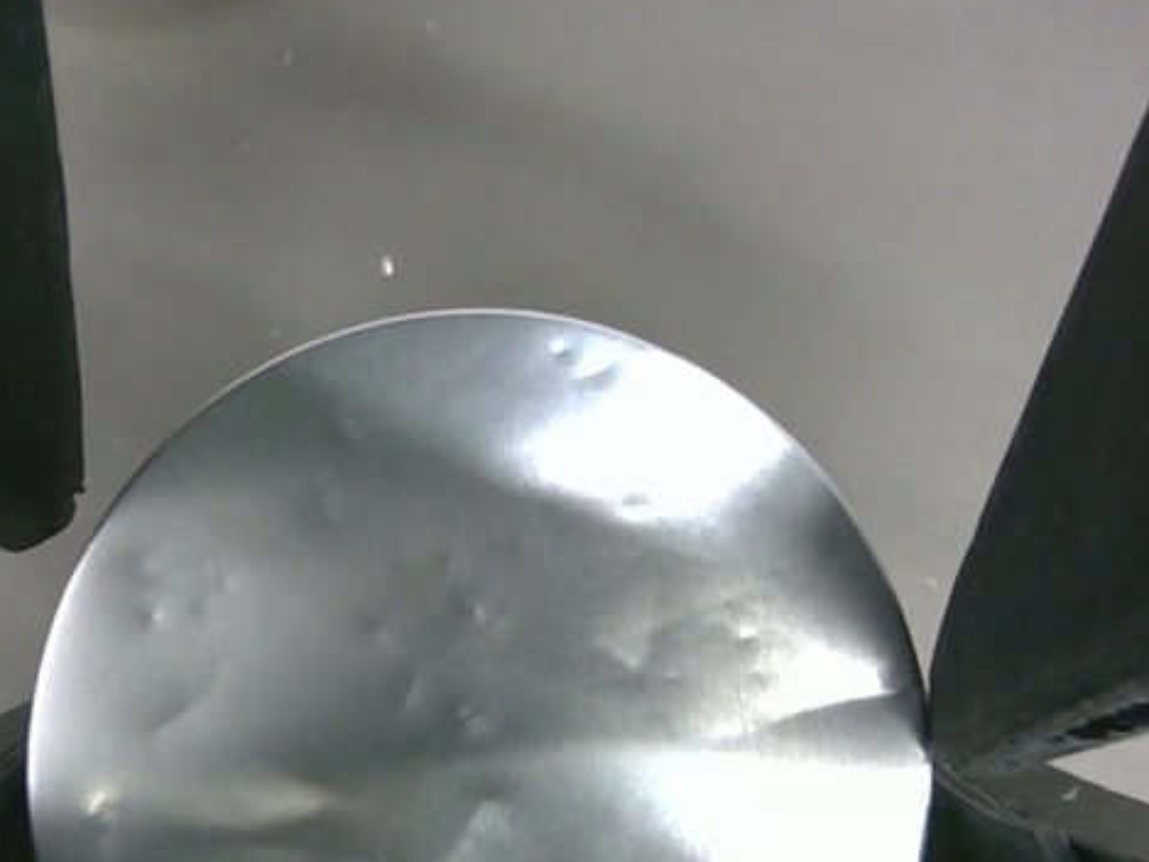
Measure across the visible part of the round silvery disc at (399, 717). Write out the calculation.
True size ≈ 7.7 cm
Edge pixels: (33, 717), (922, 717)
Apparent size = 922 - 33 = 889 px
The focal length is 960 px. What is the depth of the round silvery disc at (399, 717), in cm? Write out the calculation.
Depth = focal length · true size / apparent size = 960 · 7.7 / 889 = 8.3 cm
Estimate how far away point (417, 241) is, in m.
0.166
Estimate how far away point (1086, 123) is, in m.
0.170
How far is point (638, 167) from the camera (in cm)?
16.9
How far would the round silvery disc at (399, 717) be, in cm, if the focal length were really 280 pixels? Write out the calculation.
Depth = focal length · true size / apparent size = 280 · 7.7 / 889 = 2.4 cm
